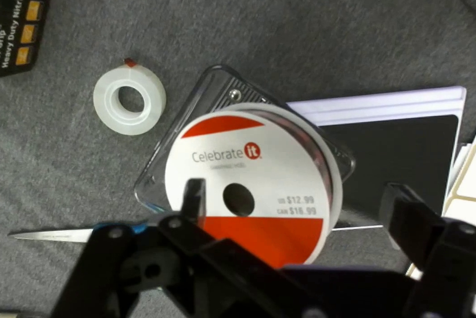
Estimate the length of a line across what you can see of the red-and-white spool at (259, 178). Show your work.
True size: about 10.0 cm
Opposite edges: (178, 137), (337, 217)
Size in pixels = sqrt((337 - 178)^2 + (217 - 137)^2) = 178 px
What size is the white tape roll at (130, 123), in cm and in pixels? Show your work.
True size: about 5.5 cm
Opposite edges: (97, 82), (161, 114)
Size in pixels = sqrt((161 - 97)^2 + (114 - 82)^2) = 72 px
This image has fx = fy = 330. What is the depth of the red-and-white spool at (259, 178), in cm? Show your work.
Depth = focal length * true size / size in pixels = 330 * 10.0 / 178 = 18.5 cm
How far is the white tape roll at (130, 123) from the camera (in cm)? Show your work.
Depth = focal length * true size / size in pixels = 330 * 5.5 / 72 = 25.2 cm
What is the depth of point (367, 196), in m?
0.32
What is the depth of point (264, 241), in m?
0.19
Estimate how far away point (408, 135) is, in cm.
29.2
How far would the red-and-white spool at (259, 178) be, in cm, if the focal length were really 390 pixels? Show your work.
Depth = focal length * true size / size in pixels = 390 * 10.0 / 178 = 21.9 cm
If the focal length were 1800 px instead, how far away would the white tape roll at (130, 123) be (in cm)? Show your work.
Depth = focal length * true size / size in pixels = 1800 * 5.5 / 72 = 137.5 cm
